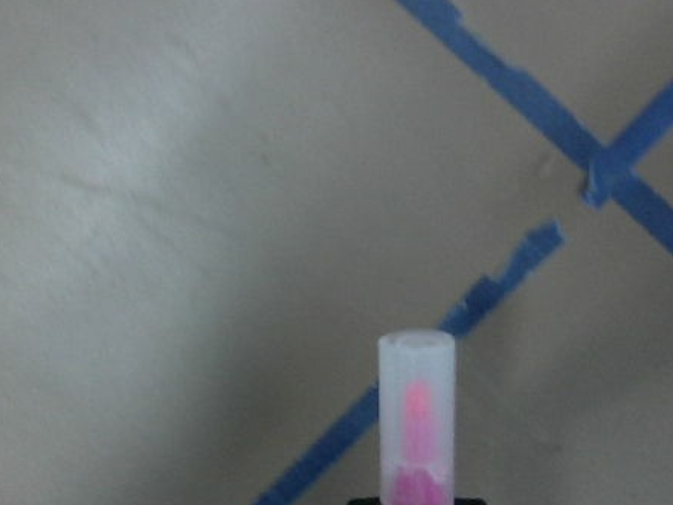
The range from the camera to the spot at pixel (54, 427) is 0.241 m.
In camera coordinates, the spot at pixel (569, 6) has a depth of 0.202 m.
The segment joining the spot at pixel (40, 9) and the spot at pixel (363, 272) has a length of 0.124 m.
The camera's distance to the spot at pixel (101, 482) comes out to 0.243 m.
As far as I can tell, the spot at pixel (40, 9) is 0.217 m from the camera.
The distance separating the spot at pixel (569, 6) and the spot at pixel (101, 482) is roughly 0.214 m.
